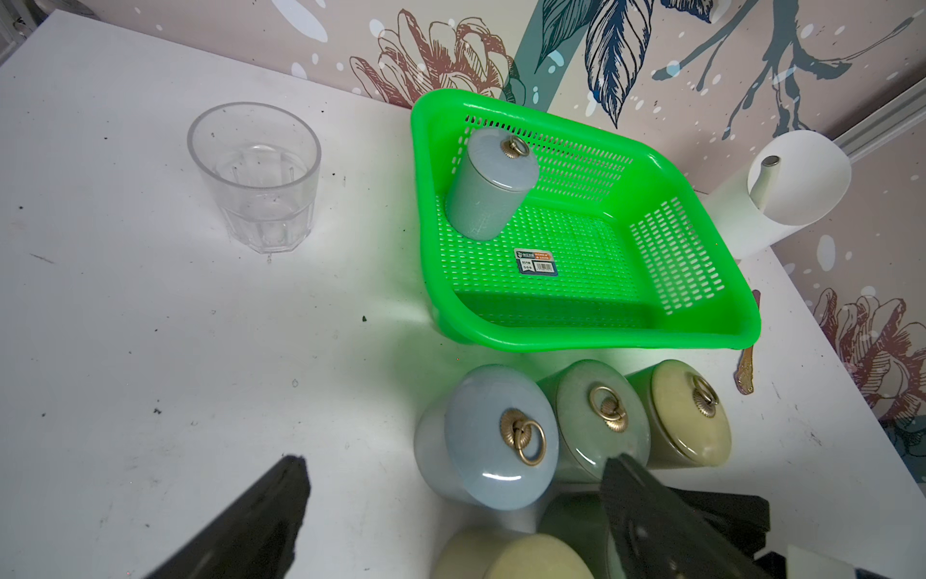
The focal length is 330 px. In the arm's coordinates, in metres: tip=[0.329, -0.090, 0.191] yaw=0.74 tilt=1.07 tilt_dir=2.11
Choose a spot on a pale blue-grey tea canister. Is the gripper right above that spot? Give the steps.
Pale blue-grey tea canister: at (486, 435)
Spot straight below the gripper: (372, 488)
Gap right in the picture ≈ 0.049 m
Gap up in the picture ≈ 0.023 m
Picture right, in the arm's axes = (cos(yaw), sin(yaw)) = (cos(0.74), sin(0.74)) = (0.738, 0.674)
Picture up, in the arm's axes = (-sin(yaw), cos(yaw)) = (-0.674, 0.738)
Move = gap right × picture right + gap up × picture up = 0.049 × (0.738, 0.674) + 0.023 × (-0.674, 0.738) = (0.021, 0.050) m
Target = tip + move = (0.329, -0.090) + (0.021, 0.050) = (0.350, -0.040) m
Distance to move = √(0.021² + 0.050²) = 0.054 m
Lined up (within 0.02 m)? 0.054 ≥ 0.02, so no
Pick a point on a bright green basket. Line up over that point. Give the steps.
Bright green basket: at (647, 286)
Spot straight below the gripper: (372, 488)
Gap right in the picture ≈ 0.322 m
Gap up in the picture ≈ 0.216 m
Picture right, in the arm's axes = (cos(yaw), sin(yaw)) = (cos(0.74), sin(0.74)) = (0.738, 0.674)
Picture up, in the arm's axes = (-sin(yaw), cos(yaw)) = (-0.674, 0.738)
Move = gap right × picture right + gap up × picture up = 0.322 × (0.738, 0.674) + 0.216 × (-0.674, 0.738) = (0.092, 0.376) m
Target = tip + move = (0.329, -0.090) + (0.092, 0.376) = (0.421, 0.286) m
Distance to move = √(0.092² + 0.376²) = 0.387 m
Lined up before moving (within 0.02 m)? 0.387 ≥ 0.02, so no
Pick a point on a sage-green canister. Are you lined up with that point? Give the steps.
Sage-green canister: at (593, 399)
Spot straight below the gripper: (372, 488)
Gap right in the picture ≈ 0.131 m
Gap up in the picture ≈ 0.048 m
Picture right, in the arm's axes = (cos(yaw), sin(yaw)) = (cos(0.74), sin(0.74)) = (0.738, 0.674)
Picture up, in the arm's axes = (-sin(yaw), cos(yaw)) = (-0.674, 0.738)
Move = gap right × picture right + gap up × picture up = 0.131 × (0.738, 0.674) + 0.048 × (-0.674, 0.738) = (0.064, 0.124) m
Target = tip + move = (0.329, -0.090) + (0.064, 0.124) = (0.393, 0.034) m
Distance to move = √(0.064² + 0.124²) = 0.140 m
Lined up (within 0.02 m)? 0.140 ≥ 0.02, so no
